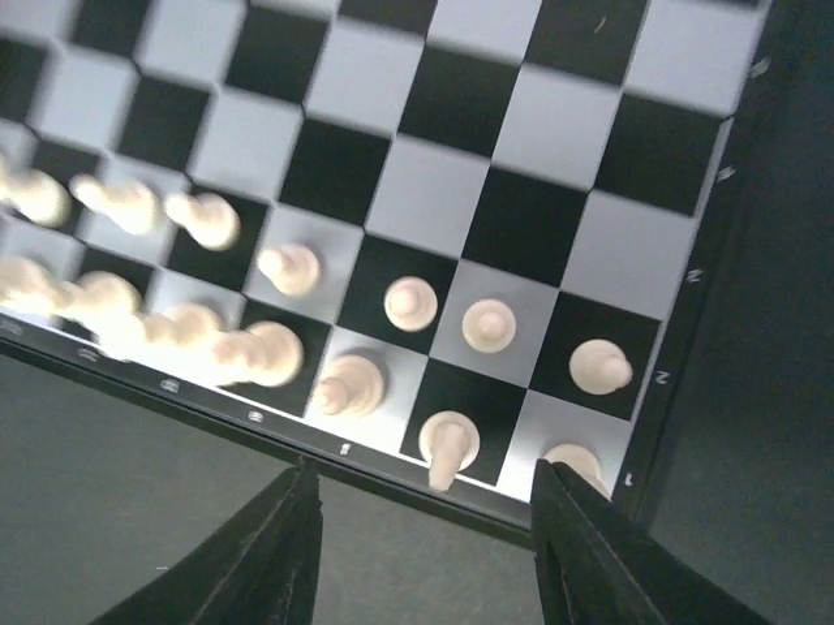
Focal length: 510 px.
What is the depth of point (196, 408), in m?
0.168
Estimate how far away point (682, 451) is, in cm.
16.2
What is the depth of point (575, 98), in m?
0.155
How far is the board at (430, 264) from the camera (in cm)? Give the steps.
Actual size ~ 21.8 cm
Edge pixels: (43, 264), (708, 264)
Apparent size = 708 - 43 = 665 px
Distance from the camera = focal length * actual size / apparent size = 510 * 21.8 / 665 = 16.7 cm
